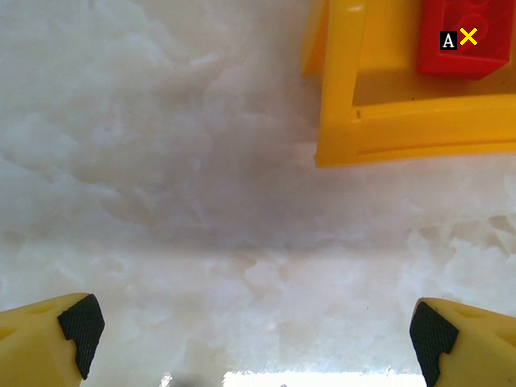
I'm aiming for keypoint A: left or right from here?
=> right
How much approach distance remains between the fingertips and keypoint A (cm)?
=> 9.0
